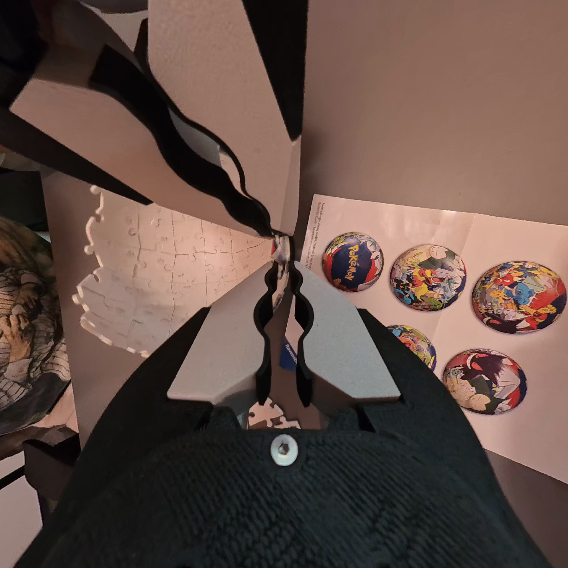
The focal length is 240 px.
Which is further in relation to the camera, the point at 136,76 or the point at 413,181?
the point at 413,181

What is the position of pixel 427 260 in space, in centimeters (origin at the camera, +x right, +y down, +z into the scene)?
(9.7, -1.6, 16.2)

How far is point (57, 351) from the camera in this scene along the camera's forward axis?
374 mm

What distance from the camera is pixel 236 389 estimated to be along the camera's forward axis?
66 millimetres

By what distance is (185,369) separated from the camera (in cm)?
7.1

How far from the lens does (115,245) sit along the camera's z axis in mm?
164

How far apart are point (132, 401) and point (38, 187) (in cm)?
52.7

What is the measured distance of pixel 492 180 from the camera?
0.145m

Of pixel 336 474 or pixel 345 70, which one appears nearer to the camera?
pixel 336 474

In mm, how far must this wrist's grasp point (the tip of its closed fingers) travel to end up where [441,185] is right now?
113

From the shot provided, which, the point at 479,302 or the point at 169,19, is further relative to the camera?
the point at 479,302

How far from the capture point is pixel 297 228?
19.5 centimetres

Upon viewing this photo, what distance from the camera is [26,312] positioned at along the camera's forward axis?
323 millimetres

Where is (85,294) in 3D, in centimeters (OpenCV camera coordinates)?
(-11.9, 0.6, 14.3)

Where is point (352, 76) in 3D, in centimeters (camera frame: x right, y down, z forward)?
(4.8, -14.5, 16.6)

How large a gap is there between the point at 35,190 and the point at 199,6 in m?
0.535

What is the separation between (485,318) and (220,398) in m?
0.173

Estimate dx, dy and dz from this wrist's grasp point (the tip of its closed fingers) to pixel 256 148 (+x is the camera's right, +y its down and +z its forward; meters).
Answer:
(-0.008, -0.027, -0.080)

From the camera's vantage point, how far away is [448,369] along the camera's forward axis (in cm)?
16.5

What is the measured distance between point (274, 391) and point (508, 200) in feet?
0.722

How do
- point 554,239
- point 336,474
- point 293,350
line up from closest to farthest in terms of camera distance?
point 336,474 < point 554,239 < point 293,350

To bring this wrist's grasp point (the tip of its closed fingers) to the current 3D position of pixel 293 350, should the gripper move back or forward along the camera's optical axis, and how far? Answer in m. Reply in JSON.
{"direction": "forward", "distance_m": 0.055}

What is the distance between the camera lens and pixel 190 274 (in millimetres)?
199

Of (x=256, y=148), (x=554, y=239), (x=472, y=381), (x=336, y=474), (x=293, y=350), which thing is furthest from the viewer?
(x=293, y=350)

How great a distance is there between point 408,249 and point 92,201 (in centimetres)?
34.7

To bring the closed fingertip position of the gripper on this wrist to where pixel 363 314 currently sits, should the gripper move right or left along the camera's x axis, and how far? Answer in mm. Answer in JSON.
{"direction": "right", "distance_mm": 30}

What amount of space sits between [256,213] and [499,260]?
0.152m
